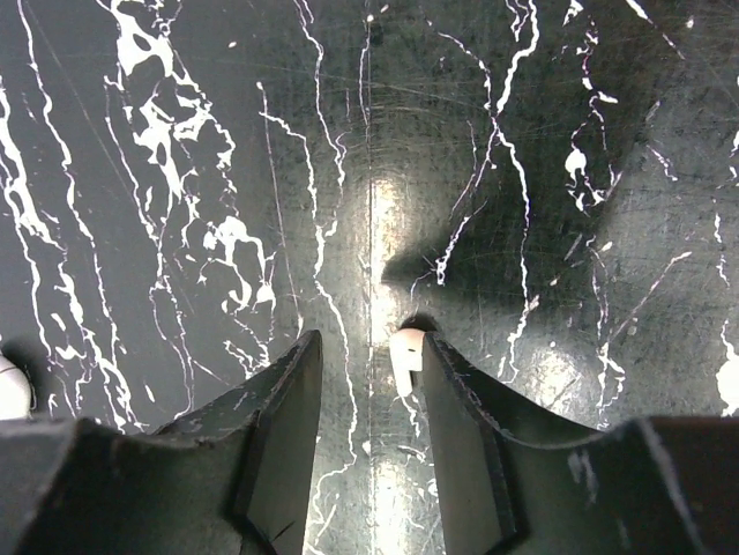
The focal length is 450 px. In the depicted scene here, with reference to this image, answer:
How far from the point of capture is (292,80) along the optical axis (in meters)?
0.161

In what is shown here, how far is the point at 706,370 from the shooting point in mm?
144

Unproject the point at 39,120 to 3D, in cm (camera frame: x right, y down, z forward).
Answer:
(-15.8, -7.6, 21.1)

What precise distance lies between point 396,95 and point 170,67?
0.311 feet

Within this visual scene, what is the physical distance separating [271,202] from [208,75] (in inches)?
2.11

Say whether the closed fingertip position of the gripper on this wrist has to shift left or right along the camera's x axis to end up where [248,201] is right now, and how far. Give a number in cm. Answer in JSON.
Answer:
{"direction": "left", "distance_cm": 4.9}

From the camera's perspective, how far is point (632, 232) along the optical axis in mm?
139

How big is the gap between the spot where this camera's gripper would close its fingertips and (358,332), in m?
0.038

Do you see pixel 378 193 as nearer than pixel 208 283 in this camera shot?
Yes

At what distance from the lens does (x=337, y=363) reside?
0.196 metres

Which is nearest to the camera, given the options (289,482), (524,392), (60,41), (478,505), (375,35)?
(478,505)

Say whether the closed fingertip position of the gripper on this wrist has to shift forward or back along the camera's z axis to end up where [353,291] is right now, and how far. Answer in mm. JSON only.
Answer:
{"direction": "forward", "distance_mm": 32}

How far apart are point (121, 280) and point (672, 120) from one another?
0.784 feet

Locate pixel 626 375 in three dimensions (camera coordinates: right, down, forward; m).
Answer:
(0.087, 0.032, 0.154)

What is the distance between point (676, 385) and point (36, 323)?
323 mm

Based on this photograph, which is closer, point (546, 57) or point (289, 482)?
point (289, 482)

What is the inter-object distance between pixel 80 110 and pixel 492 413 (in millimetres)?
219

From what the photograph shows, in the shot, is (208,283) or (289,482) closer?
(289,482)

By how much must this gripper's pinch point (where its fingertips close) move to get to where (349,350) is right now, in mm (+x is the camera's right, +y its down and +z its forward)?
(-9, 10, 42)

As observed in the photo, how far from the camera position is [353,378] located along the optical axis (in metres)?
0.195

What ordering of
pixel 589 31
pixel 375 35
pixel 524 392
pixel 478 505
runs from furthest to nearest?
pixel 524 392 → pixel 375 35 → pixel 589 31 → pixel 478 505

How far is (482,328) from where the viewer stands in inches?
6.58

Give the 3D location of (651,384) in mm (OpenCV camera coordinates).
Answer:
(94, 35, 152)

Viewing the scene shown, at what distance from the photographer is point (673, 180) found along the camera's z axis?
5.15 inches

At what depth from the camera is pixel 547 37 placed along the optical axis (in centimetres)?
13.0

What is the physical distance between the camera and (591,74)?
0.129 meters

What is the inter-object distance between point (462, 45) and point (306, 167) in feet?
0.224
